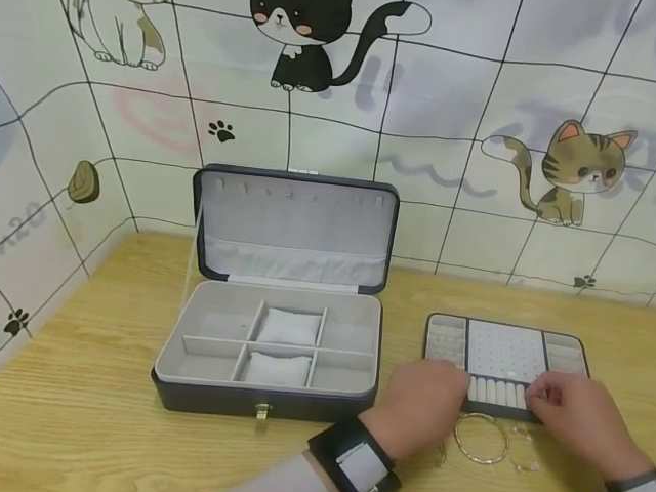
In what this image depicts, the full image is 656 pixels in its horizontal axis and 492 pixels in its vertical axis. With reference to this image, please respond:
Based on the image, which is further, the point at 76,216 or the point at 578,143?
the point at 76,216

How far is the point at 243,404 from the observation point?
21.57 inches

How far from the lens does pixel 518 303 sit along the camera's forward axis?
71.1 centimetres

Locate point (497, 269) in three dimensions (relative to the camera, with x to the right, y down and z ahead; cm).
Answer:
(26.4, 4.1, 73.0)

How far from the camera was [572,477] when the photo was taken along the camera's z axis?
50.1 centimetres

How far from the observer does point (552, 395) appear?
549mm

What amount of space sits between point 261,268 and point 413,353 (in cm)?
23.2

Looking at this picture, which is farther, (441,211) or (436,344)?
(441,211)

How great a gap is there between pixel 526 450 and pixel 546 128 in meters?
0.427

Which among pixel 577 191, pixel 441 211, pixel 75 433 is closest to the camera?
pixel 75 433

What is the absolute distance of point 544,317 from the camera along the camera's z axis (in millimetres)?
685

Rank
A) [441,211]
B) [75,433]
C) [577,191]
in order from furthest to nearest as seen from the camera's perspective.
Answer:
1. [441,211]
2. [577,191]
3. [75,433]

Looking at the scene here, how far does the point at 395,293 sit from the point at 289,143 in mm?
288

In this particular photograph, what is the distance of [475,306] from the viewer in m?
0.700

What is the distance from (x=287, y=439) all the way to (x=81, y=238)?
40.2 centimetres

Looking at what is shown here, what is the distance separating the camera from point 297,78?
1.927ft

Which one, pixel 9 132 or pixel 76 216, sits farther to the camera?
pixel 76 216

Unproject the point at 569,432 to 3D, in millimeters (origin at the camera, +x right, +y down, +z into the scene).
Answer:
(246, 213, 463)

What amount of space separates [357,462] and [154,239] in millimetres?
523

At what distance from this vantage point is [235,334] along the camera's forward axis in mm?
654

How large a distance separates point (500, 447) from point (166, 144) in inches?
23.39

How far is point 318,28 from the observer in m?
0.537

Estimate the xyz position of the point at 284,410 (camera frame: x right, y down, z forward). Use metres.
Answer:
(-0.046, 0.200, 0.544)
